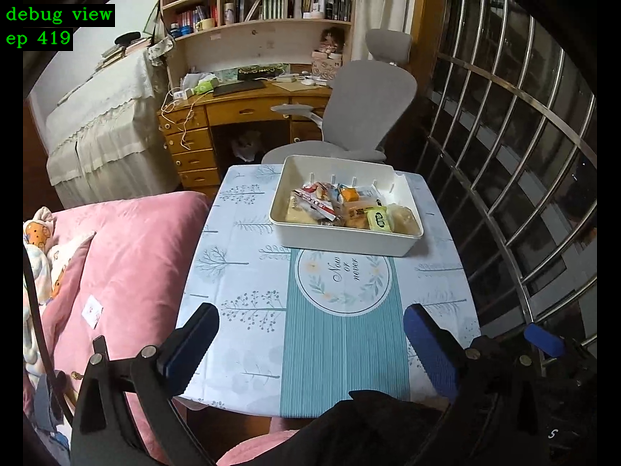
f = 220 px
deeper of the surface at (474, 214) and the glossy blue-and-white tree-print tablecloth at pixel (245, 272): surface at (474, 214)
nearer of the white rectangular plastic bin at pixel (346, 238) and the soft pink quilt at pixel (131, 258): white rectangular plastic bin
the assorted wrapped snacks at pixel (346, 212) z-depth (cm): 50.3
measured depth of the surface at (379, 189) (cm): 64.4
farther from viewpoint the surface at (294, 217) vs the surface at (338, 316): surface at (294, 217)
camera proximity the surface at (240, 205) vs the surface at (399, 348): surface at (399, 348)
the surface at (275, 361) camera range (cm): 36.2
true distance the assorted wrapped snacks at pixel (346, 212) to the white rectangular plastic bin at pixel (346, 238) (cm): 7.8
